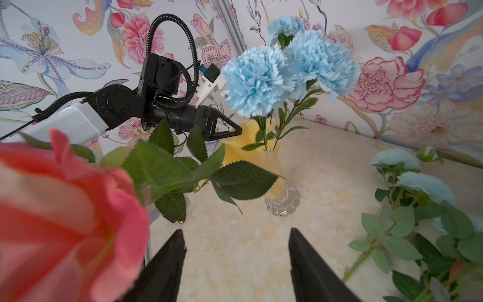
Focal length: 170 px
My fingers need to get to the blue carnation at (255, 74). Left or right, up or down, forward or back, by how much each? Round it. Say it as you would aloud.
two centimetres right; seven centimetres up; thirteen centimetres forward

